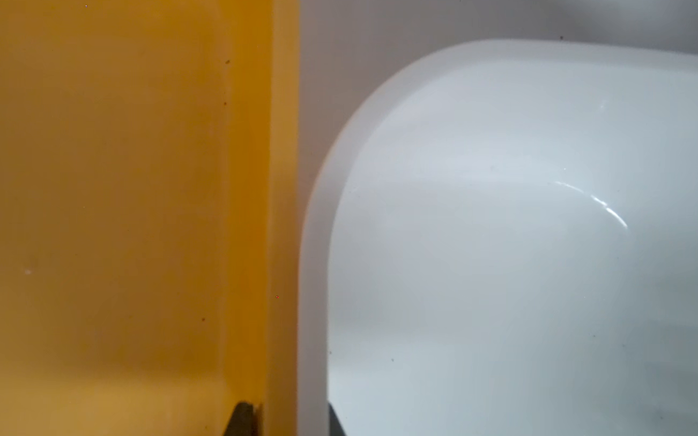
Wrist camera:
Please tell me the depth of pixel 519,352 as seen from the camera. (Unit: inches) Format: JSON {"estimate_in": 5.8}
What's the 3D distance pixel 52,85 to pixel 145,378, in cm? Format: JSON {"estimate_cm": 9.9}
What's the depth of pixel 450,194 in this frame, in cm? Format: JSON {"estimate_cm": 14.2}
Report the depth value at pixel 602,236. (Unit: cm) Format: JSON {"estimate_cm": 15.9}
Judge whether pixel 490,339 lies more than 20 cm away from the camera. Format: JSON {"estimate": false}
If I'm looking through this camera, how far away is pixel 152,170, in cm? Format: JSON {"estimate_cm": 11.4}
